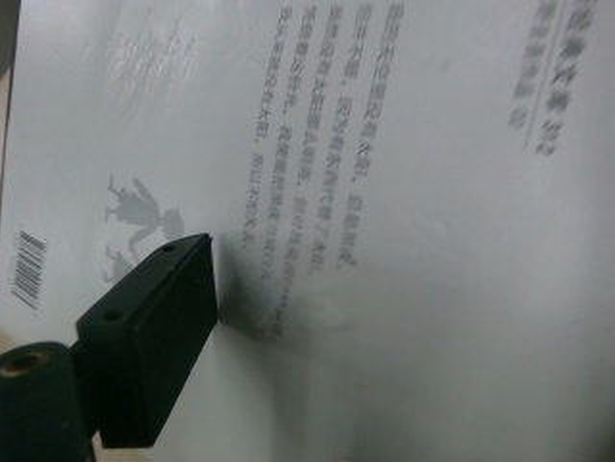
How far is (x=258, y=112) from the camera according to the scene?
10.6 centimetres

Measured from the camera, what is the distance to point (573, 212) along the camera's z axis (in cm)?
6.9

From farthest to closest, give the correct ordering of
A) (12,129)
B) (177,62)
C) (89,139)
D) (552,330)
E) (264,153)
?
1. (12,129)
2. (89,139)
3. (177,62)
4. (264,153)
5. (552,330)

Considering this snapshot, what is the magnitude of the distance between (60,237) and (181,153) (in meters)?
0.064

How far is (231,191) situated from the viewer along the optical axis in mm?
96

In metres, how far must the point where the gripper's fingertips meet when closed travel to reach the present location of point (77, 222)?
0.093

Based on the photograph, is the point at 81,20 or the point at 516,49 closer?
the point at 516,49

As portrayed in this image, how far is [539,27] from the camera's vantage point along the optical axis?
75 mm

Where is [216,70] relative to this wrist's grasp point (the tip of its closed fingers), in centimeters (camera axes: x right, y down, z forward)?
(-4.1, -5.1, 0.2)

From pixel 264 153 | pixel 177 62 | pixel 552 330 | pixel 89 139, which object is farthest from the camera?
pixel 89 139

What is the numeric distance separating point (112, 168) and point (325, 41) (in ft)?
0.240

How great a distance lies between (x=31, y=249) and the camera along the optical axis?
157 mm

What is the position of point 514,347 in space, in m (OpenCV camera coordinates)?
(0.033, 0.018, 0.064)

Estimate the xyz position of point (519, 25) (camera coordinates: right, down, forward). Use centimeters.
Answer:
(4.0, -3.9, 7.7)

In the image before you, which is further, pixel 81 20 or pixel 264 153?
pixel 81 20

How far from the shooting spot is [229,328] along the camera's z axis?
0.316ft

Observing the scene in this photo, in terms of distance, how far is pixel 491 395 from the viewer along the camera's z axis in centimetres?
6.6

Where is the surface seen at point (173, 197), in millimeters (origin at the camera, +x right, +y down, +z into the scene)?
(-33, -8, 107)

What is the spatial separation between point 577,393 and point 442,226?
0.033m

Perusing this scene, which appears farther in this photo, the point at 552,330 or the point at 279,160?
the point at 279,160

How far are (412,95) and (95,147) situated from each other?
107mm

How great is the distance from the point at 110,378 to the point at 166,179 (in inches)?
2.25

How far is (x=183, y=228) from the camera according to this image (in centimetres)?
10.5

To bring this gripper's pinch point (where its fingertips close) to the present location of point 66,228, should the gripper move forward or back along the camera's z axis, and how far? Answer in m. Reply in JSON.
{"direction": "forward", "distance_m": 0.029}

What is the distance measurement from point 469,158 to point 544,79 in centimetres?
1.9

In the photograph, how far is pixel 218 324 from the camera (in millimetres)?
98

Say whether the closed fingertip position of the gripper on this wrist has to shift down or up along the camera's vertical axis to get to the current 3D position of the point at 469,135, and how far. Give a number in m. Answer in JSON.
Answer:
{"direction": "up", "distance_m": 0.026}
